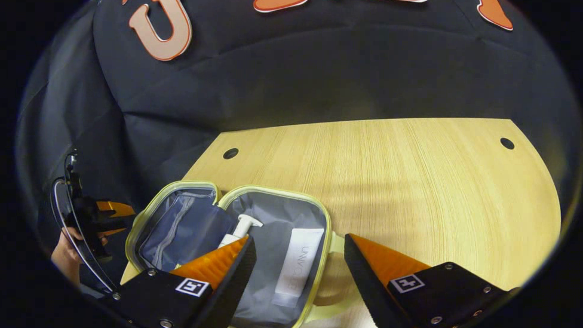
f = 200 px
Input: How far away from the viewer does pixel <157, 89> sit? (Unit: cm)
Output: 47.2 cm
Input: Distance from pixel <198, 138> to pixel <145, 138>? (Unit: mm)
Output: 232 mm
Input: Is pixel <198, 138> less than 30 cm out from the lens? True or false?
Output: False
